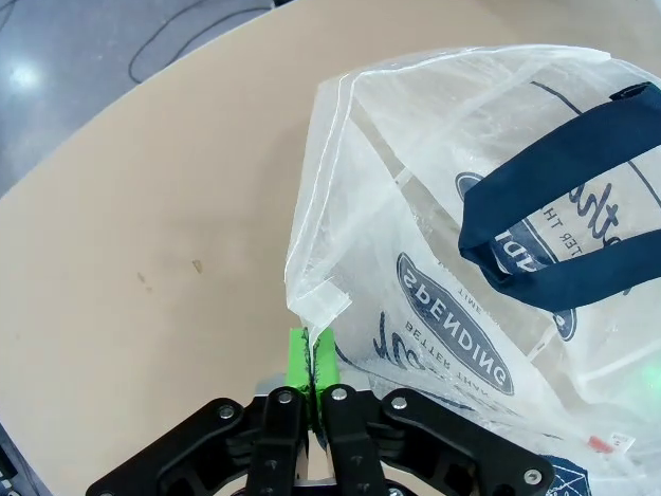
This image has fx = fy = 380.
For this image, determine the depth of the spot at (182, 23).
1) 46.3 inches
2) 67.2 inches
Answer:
1
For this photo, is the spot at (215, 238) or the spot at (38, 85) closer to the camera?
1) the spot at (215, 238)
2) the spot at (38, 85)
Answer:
1
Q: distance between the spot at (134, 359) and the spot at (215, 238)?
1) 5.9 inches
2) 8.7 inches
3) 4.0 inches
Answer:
1
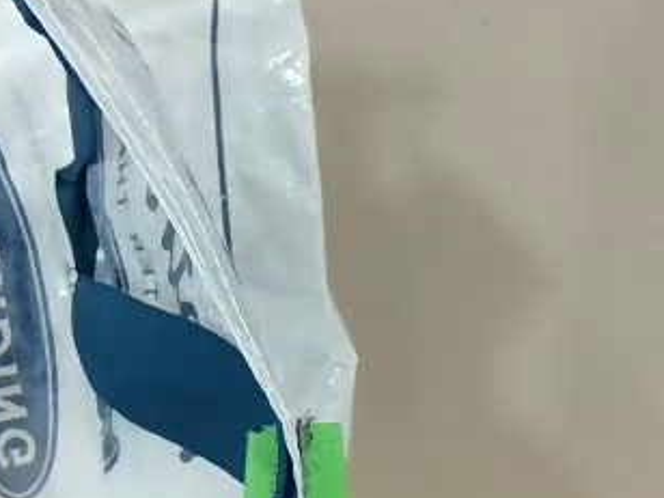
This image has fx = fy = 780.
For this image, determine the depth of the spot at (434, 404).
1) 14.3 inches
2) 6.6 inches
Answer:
1
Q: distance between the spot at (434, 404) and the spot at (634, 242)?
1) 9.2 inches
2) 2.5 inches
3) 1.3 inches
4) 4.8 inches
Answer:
4
